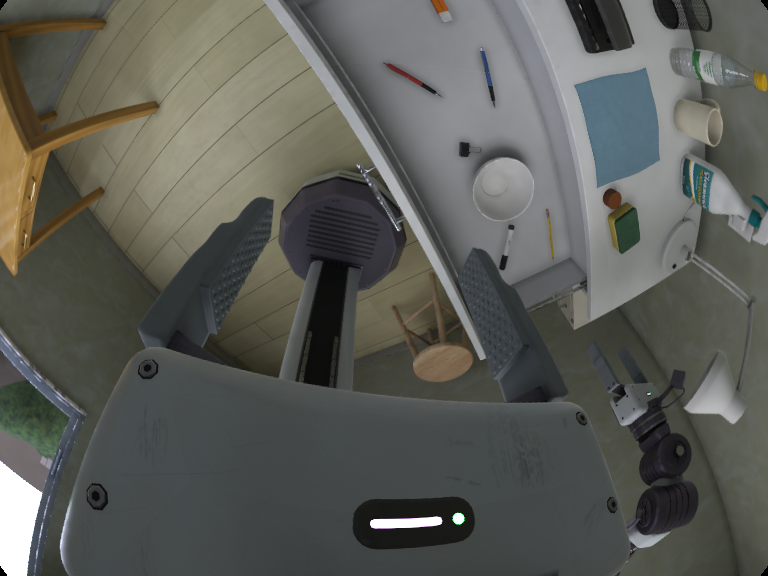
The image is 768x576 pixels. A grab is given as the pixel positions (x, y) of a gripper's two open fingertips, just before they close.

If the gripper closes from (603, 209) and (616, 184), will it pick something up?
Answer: Yes

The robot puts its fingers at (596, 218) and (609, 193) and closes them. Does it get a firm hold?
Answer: No

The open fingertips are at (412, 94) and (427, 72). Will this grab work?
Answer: Yes

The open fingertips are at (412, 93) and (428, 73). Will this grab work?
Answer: Yes

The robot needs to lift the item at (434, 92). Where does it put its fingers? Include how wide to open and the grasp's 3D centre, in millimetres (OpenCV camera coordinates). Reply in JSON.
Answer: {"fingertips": [[406, 90], [419, 68]], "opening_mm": 56, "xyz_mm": [58, -421, 467]}

